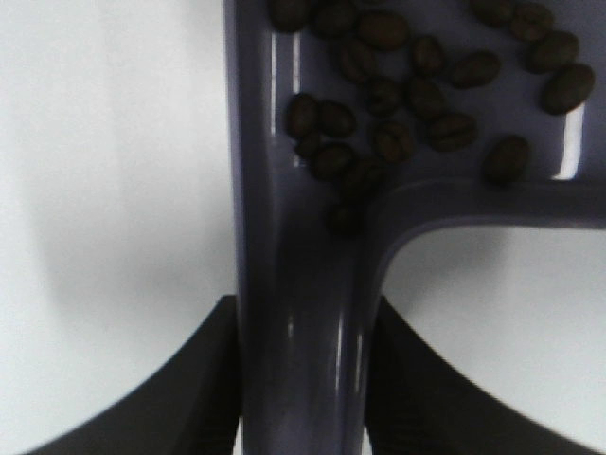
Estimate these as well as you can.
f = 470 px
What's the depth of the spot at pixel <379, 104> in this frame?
It's about 0.104 metres away.
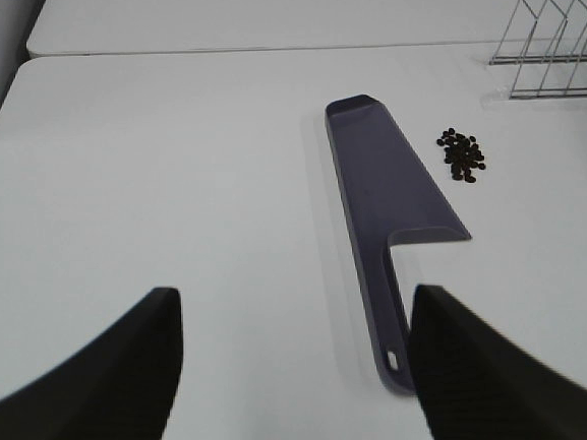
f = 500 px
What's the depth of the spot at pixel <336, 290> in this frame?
It's about 0.450 metres away.
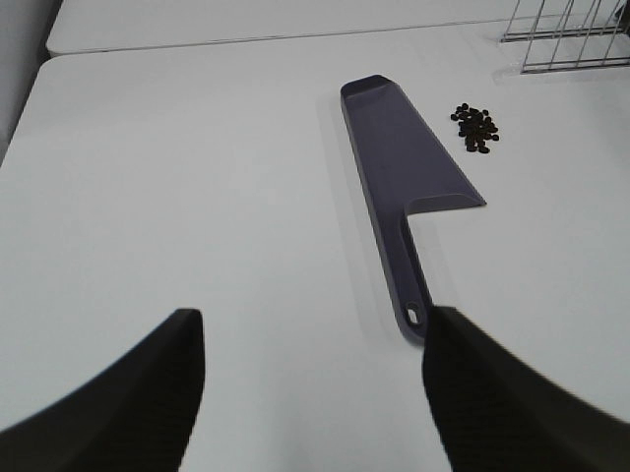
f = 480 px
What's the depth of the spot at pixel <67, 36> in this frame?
It's about 0.711 metres away.
